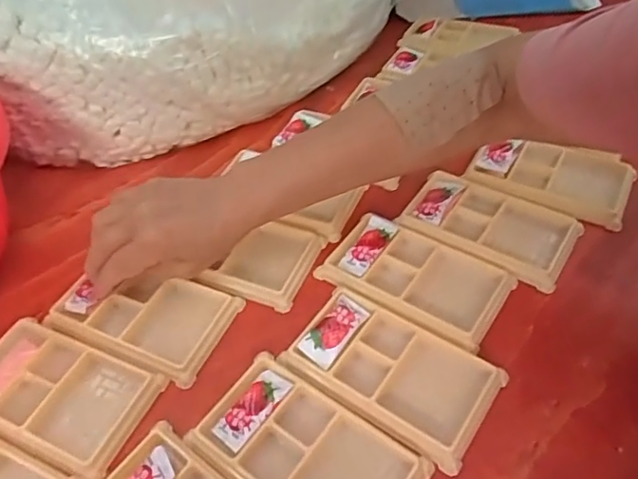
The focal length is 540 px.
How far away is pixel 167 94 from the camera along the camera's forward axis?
0.50 meters

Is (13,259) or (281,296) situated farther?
(13,259)

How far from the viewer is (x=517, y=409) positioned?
1.146 ft

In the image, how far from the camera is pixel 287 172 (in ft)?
1.32

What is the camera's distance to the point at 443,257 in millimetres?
429

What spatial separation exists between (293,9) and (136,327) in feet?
1.08

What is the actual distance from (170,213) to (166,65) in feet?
0.56

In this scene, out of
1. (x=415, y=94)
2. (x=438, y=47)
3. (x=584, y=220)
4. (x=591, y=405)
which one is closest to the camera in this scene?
(x=591, y=405)

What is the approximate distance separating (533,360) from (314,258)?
18.1 centimetres

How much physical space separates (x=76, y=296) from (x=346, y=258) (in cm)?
21.4

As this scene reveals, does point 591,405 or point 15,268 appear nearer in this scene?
point 591,405

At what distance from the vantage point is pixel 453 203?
46.6 centimetres

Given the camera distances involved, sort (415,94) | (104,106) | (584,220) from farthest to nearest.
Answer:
(104,106) > (584,220) > (415,94)

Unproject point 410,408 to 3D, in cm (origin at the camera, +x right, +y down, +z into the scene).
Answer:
(6.1, 11.3, 36.1)

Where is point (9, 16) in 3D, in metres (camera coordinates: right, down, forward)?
(-0.264, -0.190, 0.461)

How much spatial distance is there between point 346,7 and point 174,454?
0.46m

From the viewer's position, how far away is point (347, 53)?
1.989 feet

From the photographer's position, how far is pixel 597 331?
384mm

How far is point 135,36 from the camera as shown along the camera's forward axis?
0.47 m

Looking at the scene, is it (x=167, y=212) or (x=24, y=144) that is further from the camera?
(x=24, y=144)

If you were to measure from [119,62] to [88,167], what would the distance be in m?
0.13

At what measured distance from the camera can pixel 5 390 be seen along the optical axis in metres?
0.38

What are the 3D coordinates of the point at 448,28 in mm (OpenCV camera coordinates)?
(157, -256, 656)
